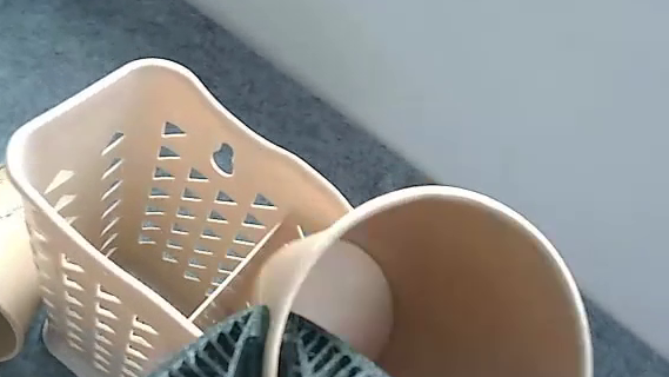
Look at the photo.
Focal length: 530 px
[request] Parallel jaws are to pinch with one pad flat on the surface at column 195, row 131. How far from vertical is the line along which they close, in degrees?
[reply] 89 deg
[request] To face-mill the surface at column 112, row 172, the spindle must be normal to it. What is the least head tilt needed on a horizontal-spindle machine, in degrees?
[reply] 2 deg
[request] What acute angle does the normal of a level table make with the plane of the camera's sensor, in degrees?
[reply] 48 deg
